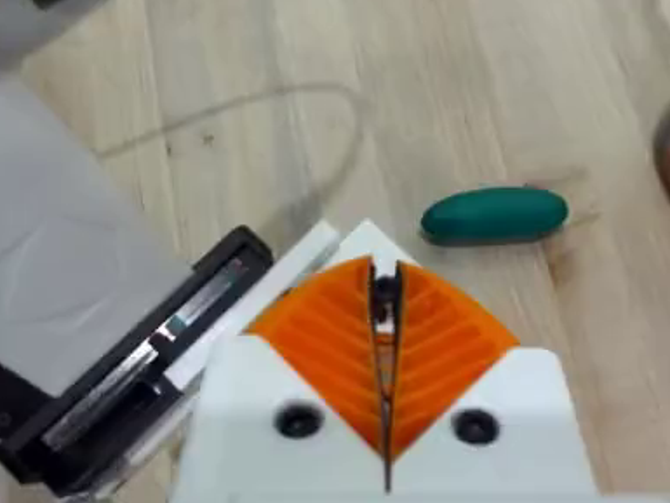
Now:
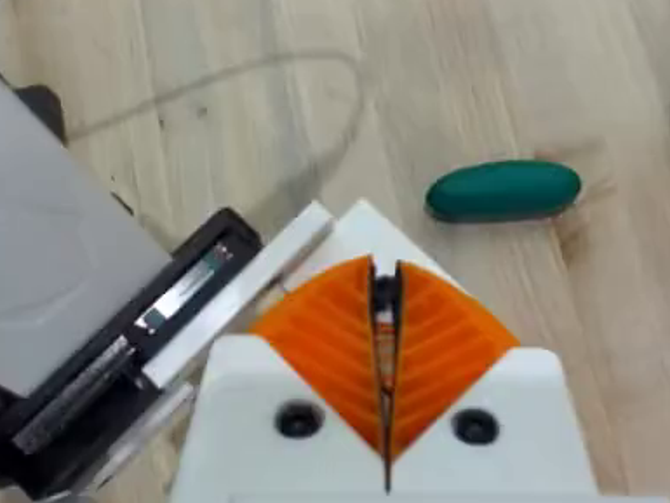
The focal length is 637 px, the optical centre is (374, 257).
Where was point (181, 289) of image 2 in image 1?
[201, 300]
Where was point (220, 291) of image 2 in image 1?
[236, 302]
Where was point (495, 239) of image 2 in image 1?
[486, 262]
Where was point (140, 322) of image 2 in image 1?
[162, 329]
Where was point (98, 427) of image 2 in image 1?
[119, 428]
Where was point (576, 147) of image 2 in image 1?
[563, 175]
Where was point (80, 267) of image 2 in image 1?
[112, 276]
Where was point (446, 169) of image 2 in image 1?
[440, 196]
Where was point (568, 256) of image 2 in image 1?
[556, 279]
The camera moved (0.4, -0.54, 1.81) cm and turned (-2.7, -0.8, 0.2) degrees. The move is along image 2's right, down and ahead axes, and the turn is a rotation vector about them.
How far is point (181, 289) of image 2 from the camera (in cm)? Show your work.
Match in image 1: (201, 300)
Lens distortion: small
With the camera's turn undone = (201, 300) rotated by (2.7, 0.8, -0.2) degrees = (211, 270)
Shift in x = 211 - 181 = 30 px
Pixels from centre = 211 - 374 = -163 px
Depth = (focal length × move right - pixels from centre × move ahead) / shift = (637 × 0.4 - (-163) × 1.81) / 30 = (254.8 - (-295.03)) / 30 = 549.83 / 30 = 18.3 cm
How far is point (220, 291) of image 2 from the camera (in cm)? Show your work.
Match in image 1: (236, 302)
Lens distortion: small
With the camera's turn undone = (236, 302) rotated by (2.7, 0.8, -0.2) degrees = (246, 272)
Shift in x = 246 - 220 = 26 px
Pixels from centre = 246 - 374 = -128 px
Depth = (focal length × move right - pixels from centre × move ahead) / shift = (637 × 0.4 - (-128) × 1.81) / 26 = (254.8 - (-231.68)) / 26 = 486.48 / 26 = 18.7 cm
